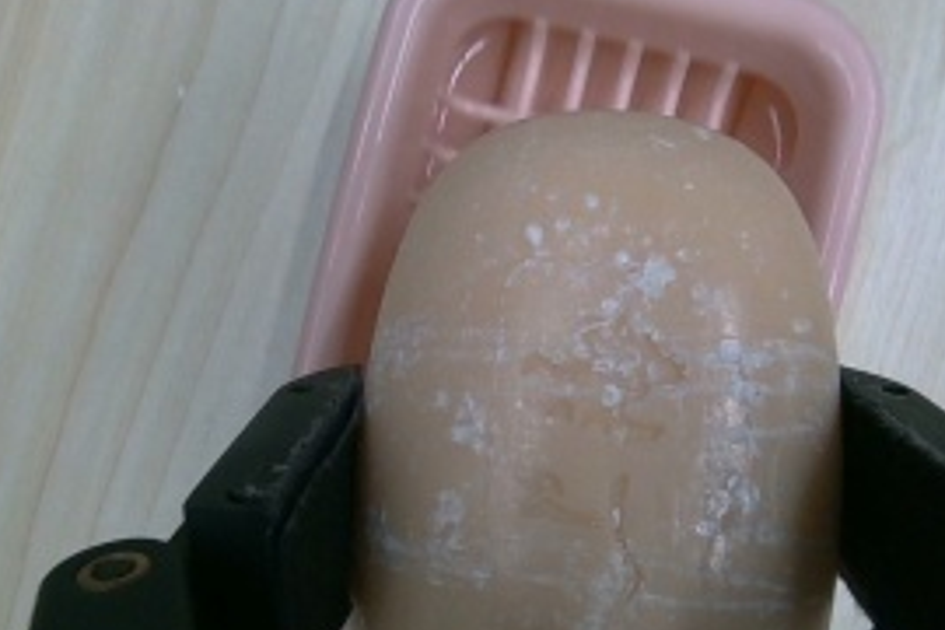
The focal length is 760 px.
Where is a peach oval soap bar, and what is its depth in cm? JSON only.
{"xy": [600, 453], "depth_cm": 7.3}
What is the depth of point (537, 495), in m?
0.072
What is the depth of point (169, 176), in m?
0.160
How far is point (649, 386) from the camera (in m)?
0.073
